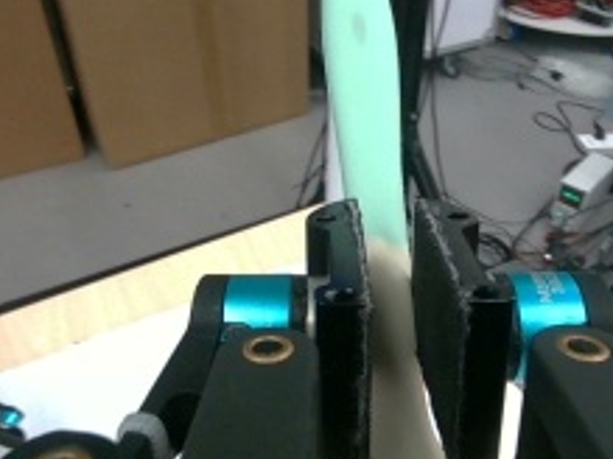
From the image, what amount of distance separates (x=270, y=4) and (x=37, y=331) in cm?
157.2

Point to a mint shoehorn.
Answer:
(365, 104)

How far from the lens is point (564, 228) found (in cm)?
163.9

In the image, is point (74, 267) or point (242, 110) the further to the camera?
point (242, 110)

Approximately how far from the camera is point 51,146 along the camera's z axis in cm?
196.6

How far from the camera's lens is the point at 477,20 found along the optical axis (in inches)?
93.75

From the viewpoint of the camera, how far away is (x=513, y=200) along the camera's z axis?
1.83m

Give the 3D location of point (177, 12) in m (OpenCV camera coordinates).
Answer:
(-0.384, -0.649, 1.825)

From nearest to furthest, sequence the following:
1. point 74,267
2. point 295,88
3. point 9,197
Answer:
1. point 74,267
2. point 9,197
3. point 295,88

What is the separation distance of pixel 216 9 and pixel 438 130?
0.85m

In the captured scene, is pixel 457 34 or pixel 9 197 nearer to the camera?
pixel 9 197

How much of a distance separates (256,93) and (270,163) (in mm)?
269

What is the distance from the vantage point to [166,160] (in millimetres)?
2045

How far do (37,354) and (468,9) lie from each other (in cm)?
217.0

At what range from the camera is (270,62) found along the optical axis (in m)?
2.08

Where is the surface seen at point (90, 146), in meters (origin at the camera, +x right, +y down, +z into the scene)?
(-0.740, -0.284, 2.107)

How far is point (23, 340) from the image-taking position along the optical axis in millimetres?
615

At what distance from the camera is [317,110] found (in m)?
2.30
